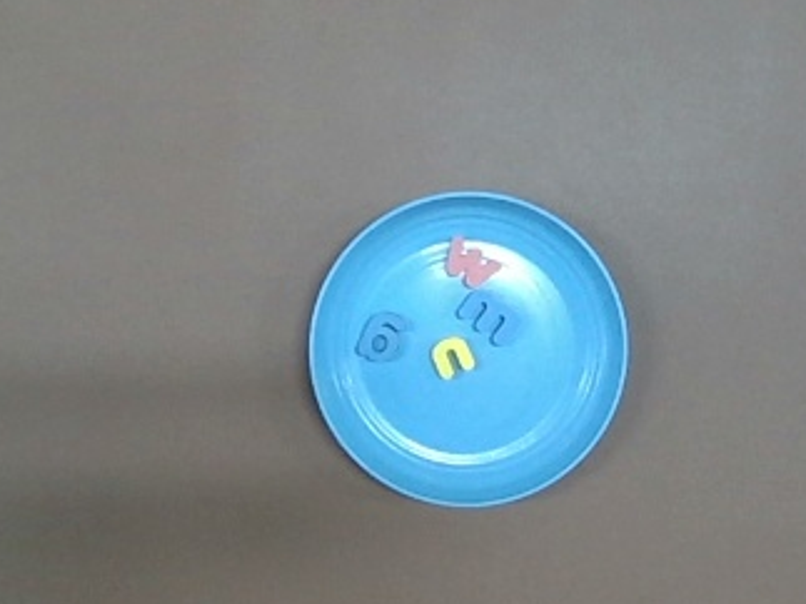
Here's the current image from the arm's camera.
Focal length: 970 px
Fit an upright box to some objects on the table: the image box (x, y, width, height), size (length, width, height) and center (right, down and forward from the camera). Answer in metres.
blue plate: [309, 192, 320, 315], [0.192, 0.191, 0.019], [0.041, 0.031, 0.612] m

